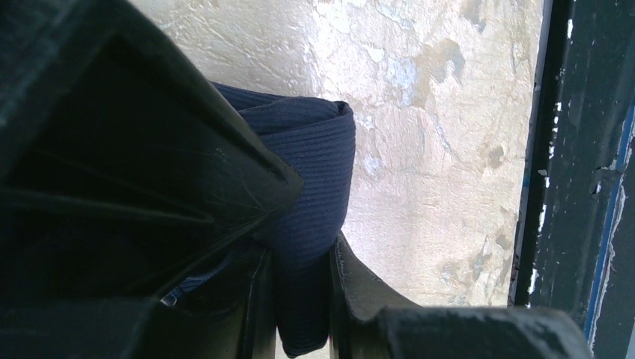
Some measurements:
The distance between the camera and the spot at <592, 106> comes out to 7.8 inches.
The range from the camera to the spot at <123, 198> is 2.4 inches.
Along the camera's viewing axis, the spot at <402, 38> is 6.2 inches out.
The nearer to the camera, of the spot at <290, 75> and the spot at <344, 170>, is the spot at <344, 170>.
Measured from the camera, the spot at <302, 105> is 4.4 inches away.
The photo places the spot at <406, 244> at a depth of 7.2 inches.
